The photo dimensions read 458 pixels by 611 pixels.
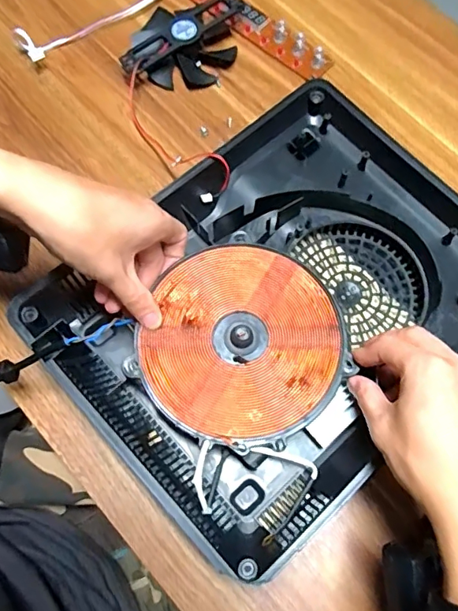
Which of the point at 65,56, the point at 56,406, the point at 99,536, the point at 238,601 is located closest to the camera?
the point at 238,601

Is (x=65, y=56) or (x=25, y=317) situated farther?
(x=65, y=56)

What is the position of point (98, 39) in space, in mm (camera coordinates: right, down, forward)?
(-137, -278, 552)

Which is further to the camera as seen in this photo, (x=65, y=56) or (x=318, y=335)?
(x=65, y=56)

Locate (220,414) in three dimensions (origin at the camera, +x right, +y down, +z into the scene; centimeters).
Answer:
(-0.6, 8.0, 35.3)

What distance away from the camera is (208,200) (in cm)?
44.2

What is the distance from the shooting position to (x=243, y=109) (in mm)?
523

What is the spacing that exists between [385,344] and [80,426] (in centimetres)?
24.9

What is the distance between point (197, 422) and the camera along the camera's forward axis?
0.350 metres

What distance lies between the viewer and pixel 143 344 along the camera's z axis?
375 millimetres

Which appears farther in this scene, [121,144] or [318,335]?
[121,144]

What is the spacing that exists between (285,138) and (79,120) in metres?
0.208

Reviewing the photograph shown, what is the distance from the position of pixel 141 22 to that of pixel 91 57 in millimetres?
70

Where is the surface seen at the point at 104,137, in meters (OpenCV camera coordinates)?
(-0.122, -0.163, 0.509)

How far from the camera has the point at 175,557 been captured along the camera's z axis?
367 mm

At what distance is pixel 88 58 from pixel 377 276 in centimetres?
37.5

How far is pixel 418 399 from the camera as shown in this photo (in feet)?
0.953

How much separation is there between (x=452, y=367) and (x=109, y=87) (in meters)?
0.428

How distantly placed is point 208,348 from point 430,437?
0.169 metres

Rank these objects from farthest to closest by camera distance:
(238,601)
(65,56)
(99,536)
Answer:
(65,56) → (99,536) → (238,601)

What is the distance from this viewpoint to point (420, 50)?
54.9 cm

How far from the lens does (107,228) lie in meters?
0.322

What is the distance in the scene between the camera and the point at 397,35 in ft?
1.819
